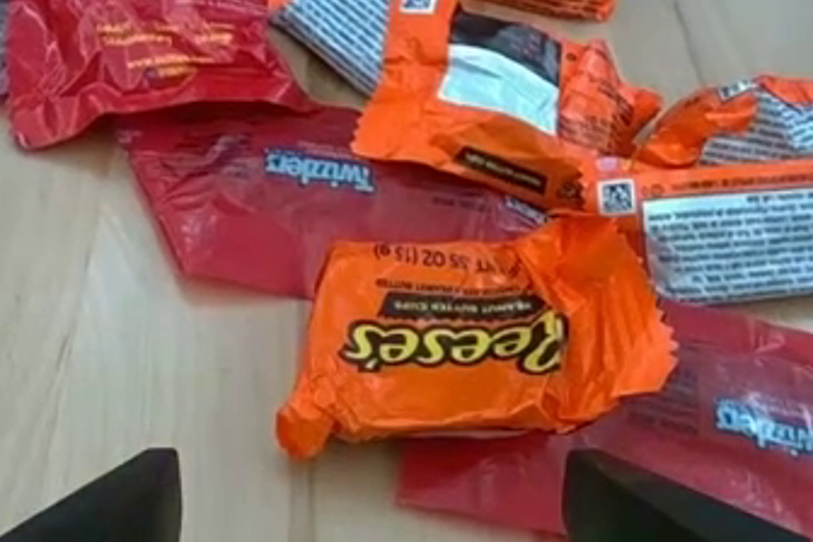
If the wrist rolled 180 degrees so the camera is upside down, would the red candy packet at <262, 189> show up to the right or left of the orange packet at <470, 335>?
Options: left | right
right
To put the red candy packet at <262, 189> on the opposite side of the orange packet at <470, 335> in the camera's view, should it be moved left or right?
Options: left | right
right
Suppose the picture is drawn on a screen starting at its top row. Which shows up first, the red candy packet at <262, 189> or the orange packet at <470, 335>?
Options: the red candy packet | the orange packet
the red candy packet
